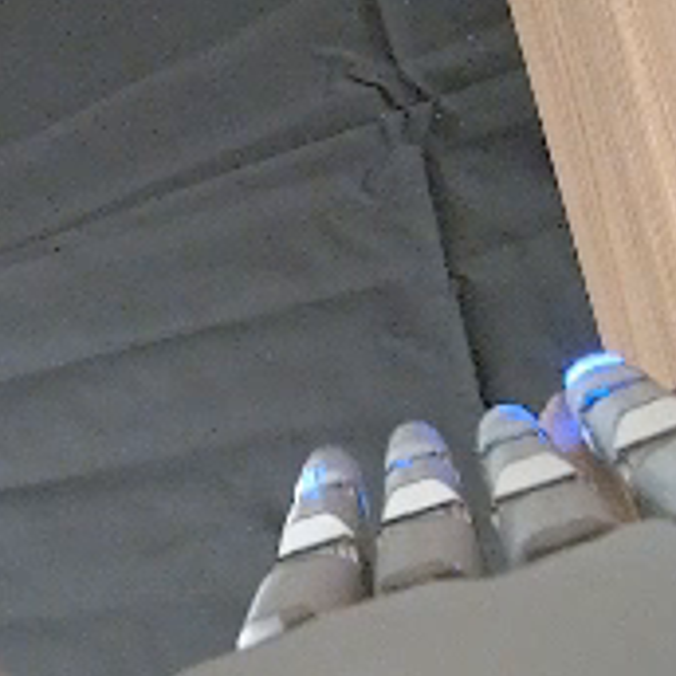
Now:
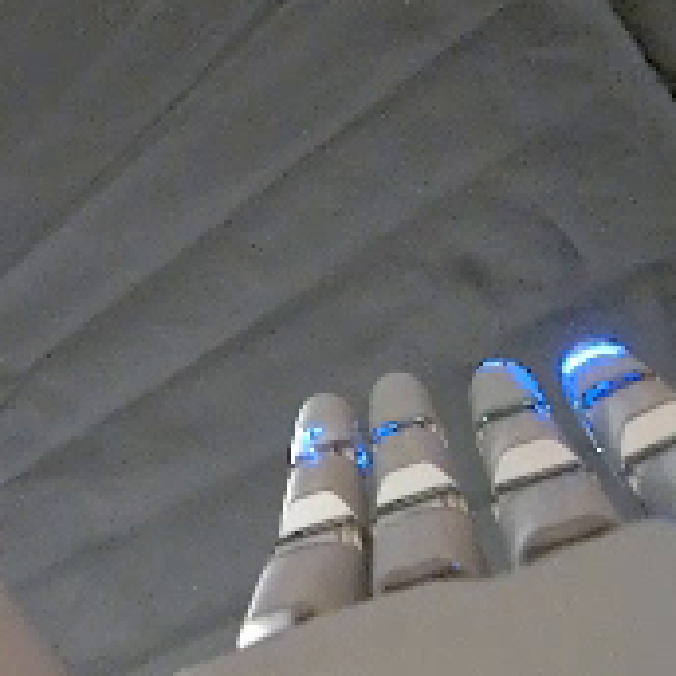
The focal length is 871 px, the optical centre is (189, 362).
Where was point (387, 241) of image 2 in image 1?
[206, 455]
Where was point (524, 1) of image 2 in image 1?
[393, 290]
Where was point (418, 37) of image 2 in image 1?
[292, 277]
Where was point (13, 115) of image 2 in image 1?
out of view
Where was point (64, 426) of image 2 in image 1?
out of view
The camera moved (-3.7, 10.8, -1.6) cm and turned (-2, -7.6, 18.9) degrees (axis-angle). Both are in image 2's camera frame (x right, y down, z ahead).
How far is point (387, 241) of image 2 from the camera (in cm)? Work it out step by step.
Same point in image 1: (206, 455)
Lens distortion: small, but non-square pixels can throw off triangulation
Estimated depth ≈ 68.4 cm
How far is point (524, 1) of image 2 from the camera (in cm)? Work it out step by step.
Same point in image 1: (393, 290)
Lens distortion: small, but non-square pixels can throw off triangulation
Estimated depth ≈ 61.8 cm
